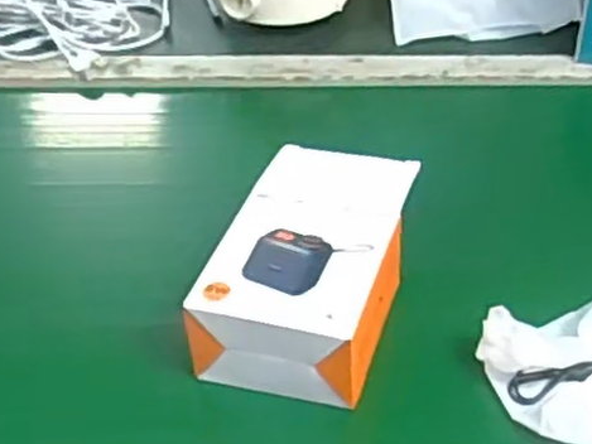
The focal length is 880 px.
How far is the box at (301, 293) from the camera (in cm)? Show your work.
Edges: (319, 149), (271, 395)
Physical size: about 15.7 cm
Apparent size = sqrt((319 - 271)^2 + (395 - 149)^2) = 251 px
Distance from the camera = focal length * physical size / apparent size = 880 * 15.7 / 251 = 55.0 cm
